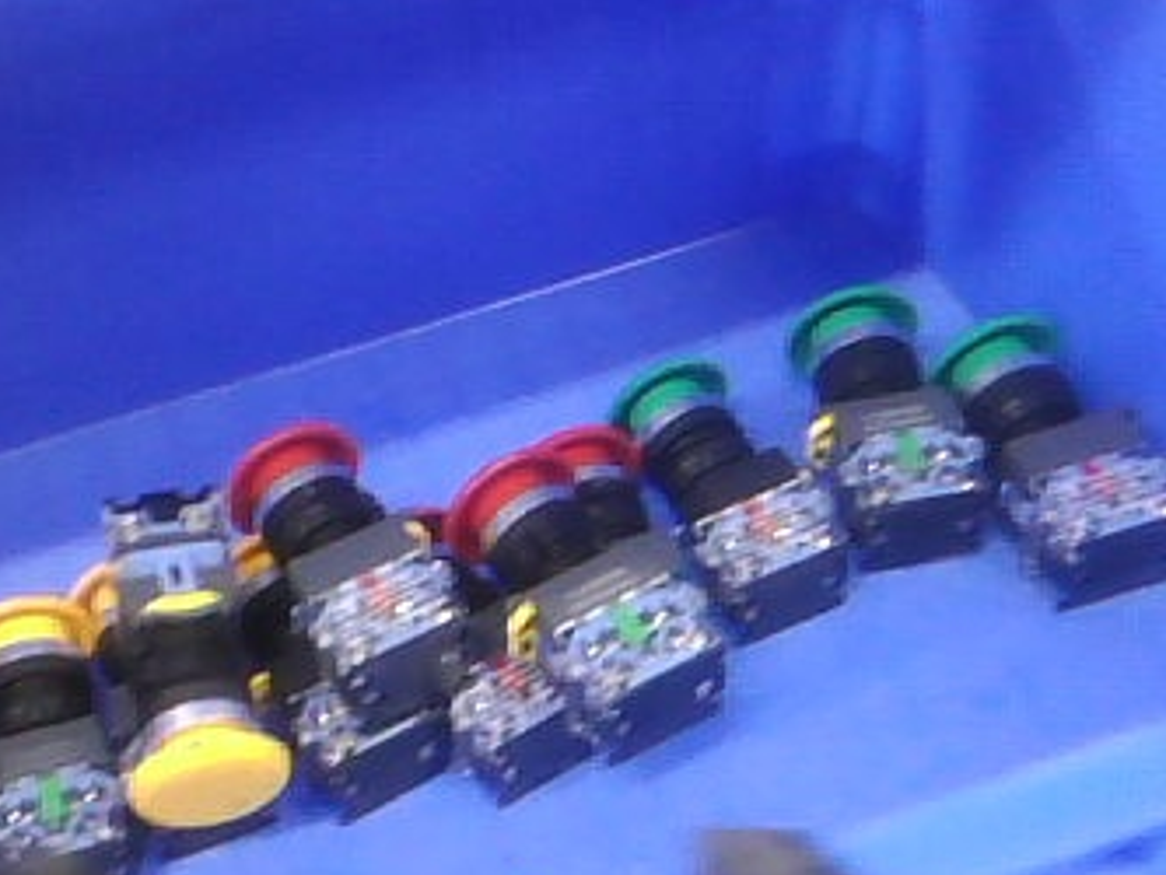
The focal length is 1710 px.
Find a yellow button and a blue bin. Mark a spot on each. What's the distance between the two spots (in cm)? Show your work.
Yellow button: at (218, 771), depth ≈ 39.5 cm
Blue bin: at (428, 117), depth ≈ 49.4 cm
Gap in the image plane ≈ 18.3 cm
Depth gap = 49.4 − 39.5 = 9.9 cm
Total distance = √(gap in the image plane² + depth gap²) = √(18.3² + 9.9²) = 20.8 cm
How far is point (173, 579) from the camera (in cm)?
41.3
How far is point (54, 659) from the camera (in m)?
0.44
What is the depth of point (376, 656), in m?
0.40
